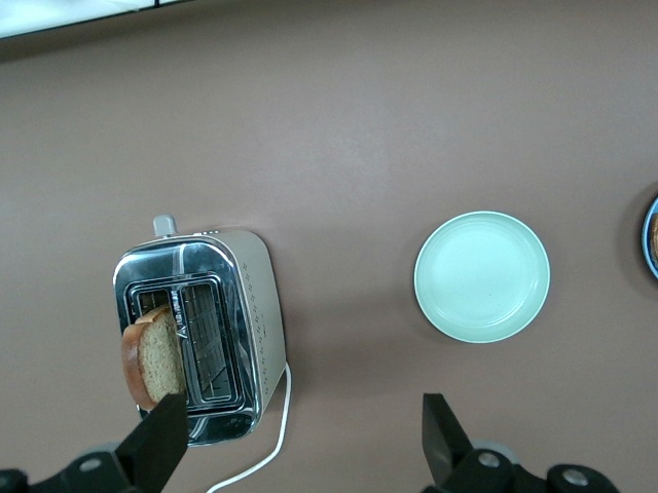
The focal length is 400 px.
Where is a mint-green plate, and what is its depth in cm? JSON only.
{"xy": [483, 269], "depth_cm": 60.3}
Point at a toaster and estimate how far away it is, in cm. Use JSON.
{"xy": [213, 276], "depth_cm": 44.9}
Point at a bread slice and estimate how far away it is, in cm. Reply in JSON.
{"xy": [151, 356], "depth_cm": 43.4}
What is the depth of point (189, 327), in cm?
45.9
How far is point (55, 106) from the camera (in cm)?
62.2
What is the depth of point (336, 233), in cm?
61.7
